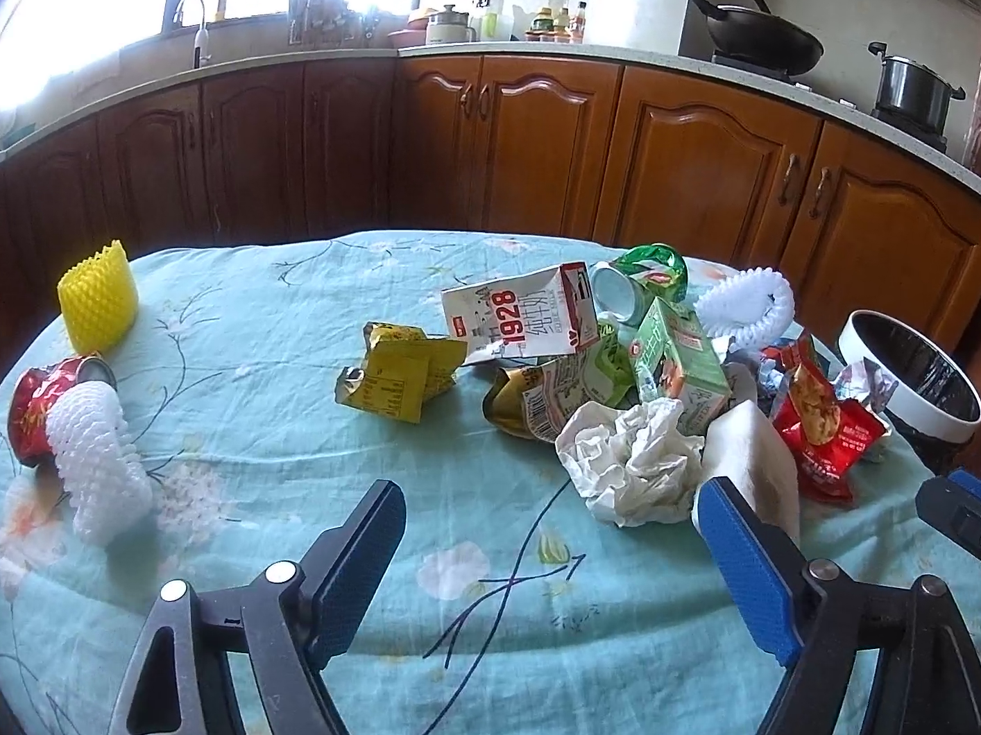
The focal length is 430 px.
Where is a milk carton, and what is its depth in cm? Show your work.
Location: (522, 320)
Endpoints: (449, 333), (594, 303)
Apparent size = sqrt((594 - 449)**2 + (333 - 303)**2) = 148 px
Physical size ~ 9.1 cm
Distance = focal length * physical size / apparent size = 430 * 9.1 / 148 = 26.4 cm
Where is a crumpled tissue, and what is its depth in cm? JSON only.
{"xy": [633, 459], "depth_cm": 17.7}
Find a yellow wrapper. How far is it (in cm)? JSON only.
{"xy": [397, 372], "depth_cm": 20.9}
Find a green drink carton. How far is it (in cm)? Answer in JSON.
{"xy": [678, 365], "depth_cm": 22.0}
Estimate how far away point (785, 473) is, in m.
0.186
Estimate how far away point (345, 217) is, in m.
1.338
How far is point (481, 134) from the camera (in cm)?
110.2
